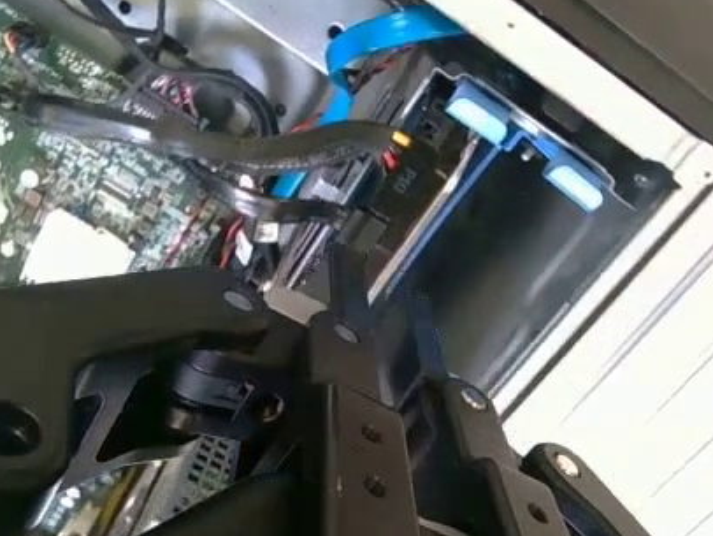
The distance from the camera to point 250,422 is 109mm.
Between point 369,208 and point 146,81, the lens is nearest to point 369,208.
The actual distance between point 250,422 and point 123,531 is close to 345mm.
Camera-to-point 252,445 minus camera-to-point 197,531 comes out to 37mm.
